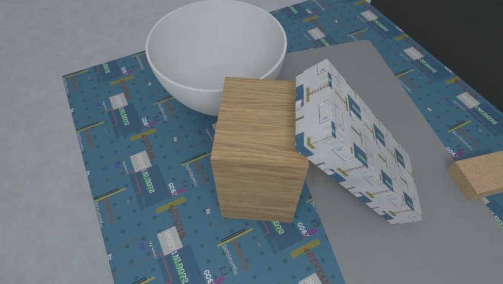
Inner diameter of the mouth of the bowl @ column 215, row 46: 0.23 m
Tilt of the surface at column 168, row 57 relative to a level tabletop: 67 deg
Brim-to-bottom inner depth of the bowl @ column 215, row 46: 0.12 m
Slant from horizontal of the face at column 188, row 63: 57 deg
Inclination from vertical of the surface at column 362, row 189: 0 deg
